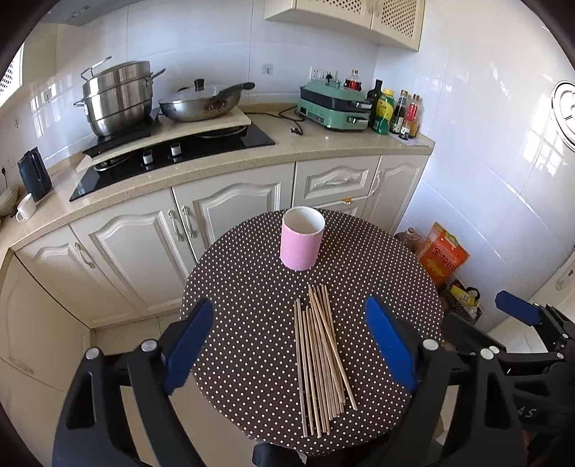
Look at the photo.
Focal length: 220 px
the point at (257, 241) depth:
525mm
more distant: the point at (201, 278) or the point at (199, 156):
the point at (199, 156)
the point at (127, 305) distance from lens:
851mm
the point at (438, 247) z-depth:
1028mm
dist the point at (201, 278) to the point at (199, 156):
409mm
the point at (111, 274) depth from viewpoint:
688mm
